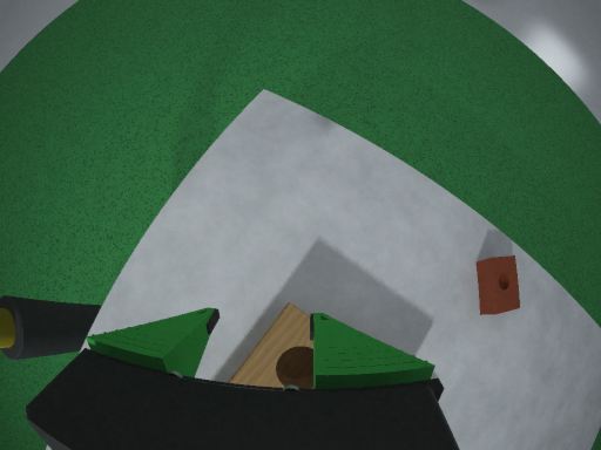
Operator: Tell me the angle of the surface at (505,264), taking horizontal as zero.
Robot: 0°
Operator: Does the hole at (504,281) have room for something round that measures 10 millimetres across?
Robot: yes
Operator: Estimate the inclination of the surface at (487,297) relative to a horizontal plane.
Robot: 90°
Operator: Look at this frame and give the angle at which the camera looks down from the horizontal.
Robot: 72°
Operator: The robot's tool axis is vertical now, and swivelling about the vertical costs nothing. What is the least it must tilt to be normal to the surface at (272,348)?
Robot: 0°
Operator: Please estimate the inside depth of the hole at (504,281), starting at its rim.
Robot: 7 millimetres
